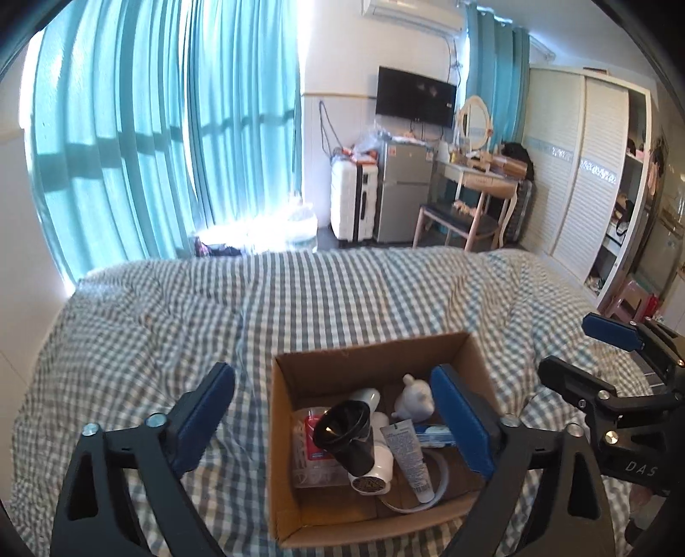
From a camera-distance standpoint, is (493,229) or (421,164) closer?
(493,229)

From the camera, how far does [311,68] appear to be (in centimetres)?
147.0

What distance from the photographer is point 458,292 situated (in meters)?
0.474

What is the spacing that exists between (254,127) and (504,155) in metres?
2.318

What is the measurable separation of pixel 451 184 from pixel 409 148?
57.0cm

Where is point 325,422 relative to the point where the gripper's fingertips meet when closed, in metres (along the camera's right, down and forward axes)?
(-0.007, 0.090, 0.105)

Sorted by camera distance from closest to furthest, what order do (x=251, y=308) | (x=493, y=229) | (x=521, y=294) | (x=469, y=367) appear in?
(x=469, y=367)
(x=251, y=308)
(x=521, y=294)
(x=493, y=229)

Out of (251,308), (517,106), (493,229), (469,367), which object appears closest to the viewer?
(469,367)

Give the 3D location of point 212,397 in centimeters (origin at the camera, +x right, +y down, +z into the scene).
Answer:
(-4.7, 4.1, 9.0)

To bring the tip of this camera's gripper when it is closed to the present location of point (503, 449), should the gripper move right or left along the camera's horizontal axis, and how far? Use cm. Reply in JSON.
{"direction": "right", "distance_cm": 5.2}

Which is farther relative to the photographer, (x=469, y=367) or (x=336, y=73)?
(x=336, y=73)

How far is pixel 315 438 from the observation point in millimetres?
220

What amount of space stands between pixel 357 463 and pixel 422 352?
0.467 feet

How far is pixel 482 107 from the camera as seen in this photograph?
5.474 ft

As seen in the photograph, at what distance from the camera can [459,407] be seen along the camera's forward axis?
0.085 m

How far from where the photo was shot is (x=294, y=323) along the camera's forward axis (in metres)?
0.418

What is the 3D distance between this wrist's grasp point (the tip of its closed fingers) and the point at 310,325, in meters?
0.290

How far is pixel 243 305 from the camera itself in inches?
17.43

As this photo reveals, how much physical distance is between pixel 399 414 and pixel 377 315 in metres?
0.190

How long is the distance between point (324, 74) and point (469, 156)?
4.543 feet

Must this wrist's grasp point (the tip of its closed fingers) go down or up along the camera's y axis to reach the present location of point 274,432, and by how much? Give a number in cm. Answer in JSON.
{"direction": "down", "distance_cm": 8.7}

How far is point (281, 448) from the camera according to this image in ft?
0.698

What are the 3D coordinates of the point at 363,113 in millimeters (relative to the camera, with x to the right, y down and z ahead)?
(245, -1436, 1735)

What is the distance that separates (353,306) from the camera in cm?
45.1

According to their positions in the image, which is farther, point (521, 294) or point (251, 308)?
point (521, 294)

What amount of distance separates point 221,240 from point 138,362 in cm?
180.2

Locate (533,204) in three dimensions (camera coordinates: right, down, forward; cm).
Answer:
(206.1, -91.7, 200.2)
